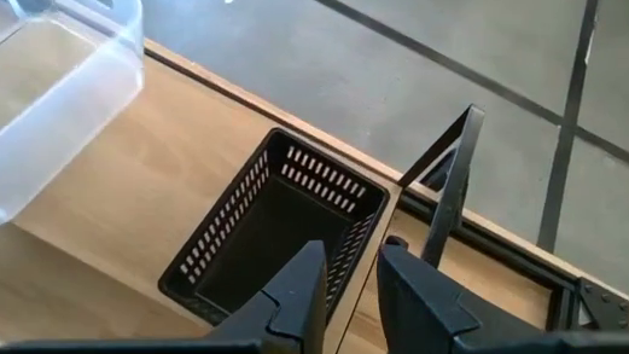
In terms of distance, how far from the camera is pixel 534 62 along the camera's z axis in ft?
6.862

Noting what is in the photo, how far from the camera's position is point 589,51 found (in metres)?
2.248

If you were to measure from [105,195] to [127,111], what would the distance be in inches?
3.48

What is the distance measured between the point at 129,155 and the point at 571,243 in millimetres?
1772

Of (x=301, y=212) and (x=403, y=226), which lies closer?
(x=301, y=212)

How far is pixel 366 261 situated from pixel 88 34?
1.188ft

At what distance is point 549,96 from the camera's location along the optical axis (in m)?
1.995

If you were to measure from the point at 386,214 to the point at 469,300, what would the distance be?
0.301m

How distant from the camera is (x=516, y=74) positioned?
2.011 metres

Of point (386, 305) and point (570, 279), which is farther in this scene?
point (570, 279)

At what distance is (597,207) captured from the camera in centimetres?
171.6

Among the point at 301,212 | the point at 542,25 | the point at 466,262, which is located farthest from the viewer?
the point at 542,25

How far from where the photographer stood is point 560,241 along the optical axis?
1587 mm

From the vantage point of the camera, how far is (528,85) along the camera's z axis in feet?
6.552

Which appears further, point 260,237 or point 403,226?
point 403,226

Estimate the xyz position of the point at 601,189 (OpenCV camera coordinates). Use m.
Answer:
(1.321, 0.056, 1.774)

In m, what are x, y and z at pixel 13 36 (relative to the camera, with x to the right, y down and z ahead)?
(-0.294, -0.137, 0.384)

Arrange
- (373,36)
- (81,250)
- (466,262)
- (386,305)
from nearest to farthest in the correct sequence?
(386,305) → (81,250) → (466,262) → (373,36)

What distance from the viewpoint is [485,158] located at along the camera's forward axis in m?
1.698

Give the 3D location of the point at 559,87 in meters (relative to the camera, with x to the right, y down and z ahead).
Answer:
(1.283, -0.468, 2.042)

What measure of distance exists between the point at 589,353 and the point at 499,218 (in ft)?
5.586

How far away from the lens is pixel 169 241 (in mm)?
325

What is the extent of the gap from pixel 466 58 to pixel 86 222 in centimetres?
202.7
